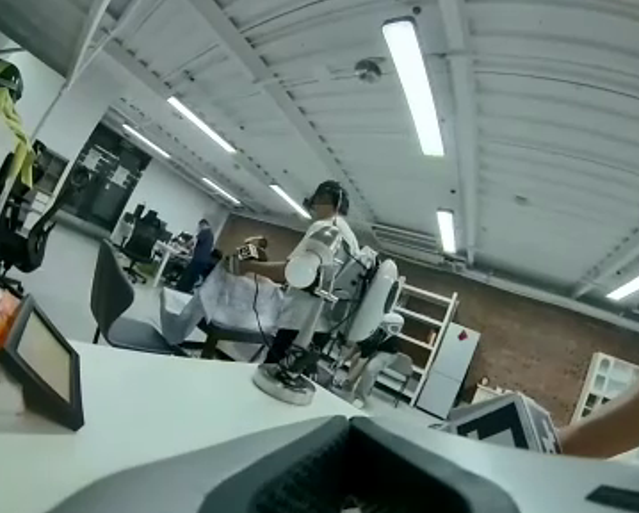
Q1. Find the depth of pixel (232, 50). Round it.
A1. 2.1 metres

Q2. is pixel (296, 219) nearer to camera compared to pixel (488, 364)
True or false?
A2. false

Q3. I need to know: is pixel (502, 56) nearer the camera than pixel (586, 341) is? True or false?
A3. true

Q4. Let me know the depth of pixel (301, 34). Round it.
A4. 1.9 metres

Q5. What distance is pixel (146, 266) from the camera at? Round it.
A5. 4.4 metres

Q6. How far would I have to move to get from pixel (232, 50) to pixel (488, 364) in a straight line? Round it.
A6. 5.3 metres

